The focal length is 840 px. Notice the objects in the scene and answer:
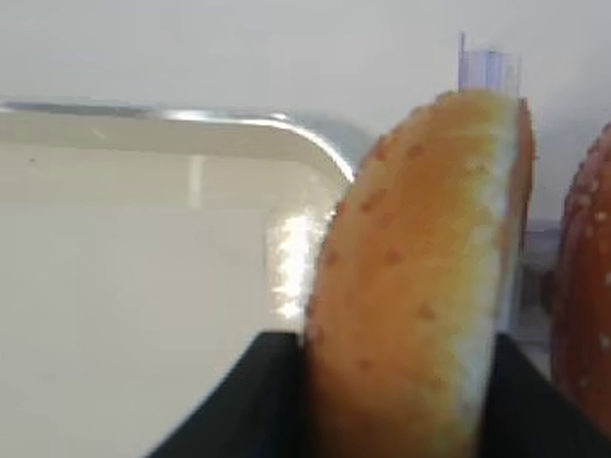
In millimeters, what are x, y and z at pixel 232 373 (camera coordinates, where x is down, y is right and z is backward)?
(18, -9, -105)

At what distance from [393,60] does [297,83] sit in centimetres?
2.9

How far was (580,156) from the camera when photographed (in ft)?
0.731

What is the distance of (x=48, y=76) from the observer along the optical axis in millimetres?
260

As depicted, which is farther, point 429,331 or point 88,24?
point 88,24

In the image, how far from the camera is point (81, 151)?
25.7cm

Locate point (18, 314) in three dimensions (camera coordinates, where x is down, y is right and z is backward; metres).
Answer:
(0.026, -0.086, -0.264)

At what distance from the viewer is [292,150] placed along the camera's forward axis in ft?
0.756

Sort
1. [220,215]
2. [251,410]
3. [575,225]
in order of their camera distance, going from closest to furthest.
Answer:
[251,410] → [575,225] → [220,215]

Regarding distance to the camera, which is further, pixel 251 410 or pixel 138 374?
pixel 138 374

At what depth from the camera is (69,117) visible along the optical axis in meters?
0.235

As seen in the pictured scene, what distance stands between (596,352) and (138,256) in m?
0.150

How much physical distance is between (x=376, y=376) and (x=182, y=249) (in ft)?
0.509

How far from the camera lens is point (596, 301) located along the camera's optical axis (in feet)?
0.471

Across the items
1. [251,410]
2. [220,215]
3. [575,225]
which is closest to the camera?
[251,410]

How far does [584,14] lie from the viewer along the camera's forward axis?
22.1 centimetres

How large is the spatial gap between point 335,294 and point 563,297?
0.211 feet

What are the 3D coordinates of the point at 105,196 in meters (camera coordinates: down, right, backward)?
(-0.010, -0.059, -0.256)

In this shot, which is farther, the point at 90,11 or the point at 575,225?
the point at 90,11

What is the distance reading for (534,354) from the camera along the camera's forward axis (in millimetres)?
225

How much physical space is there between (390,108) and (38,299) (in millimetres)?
121

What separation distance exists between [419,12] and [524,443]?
0.169m

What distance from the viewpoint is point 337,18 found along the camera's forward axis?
0.238 meters
